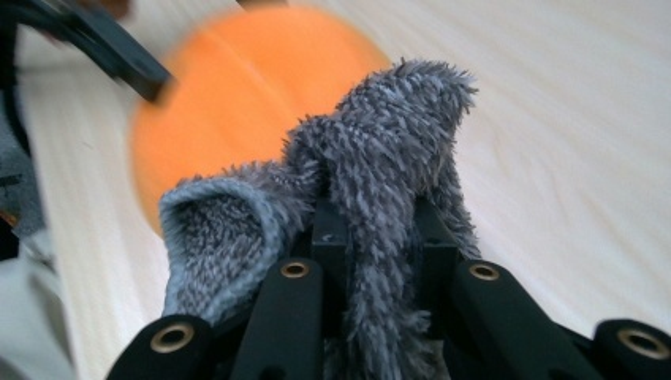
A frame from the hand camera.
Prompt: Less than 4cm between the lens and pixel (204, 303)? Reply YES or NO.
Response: NO.

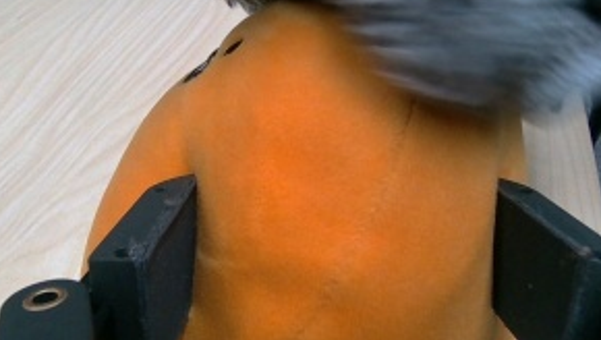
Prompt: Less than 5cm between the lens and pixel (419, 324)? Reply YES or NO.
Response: NO.

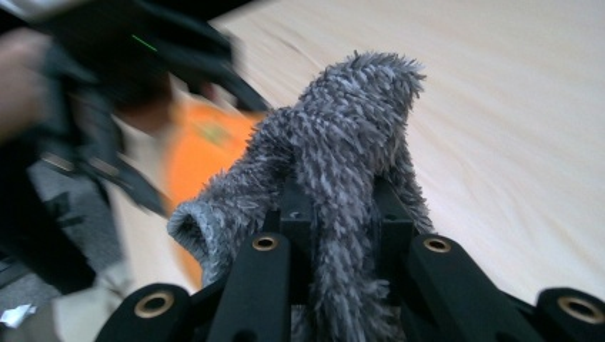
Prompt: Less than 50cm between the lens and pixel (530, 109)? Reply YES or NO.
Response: YES.

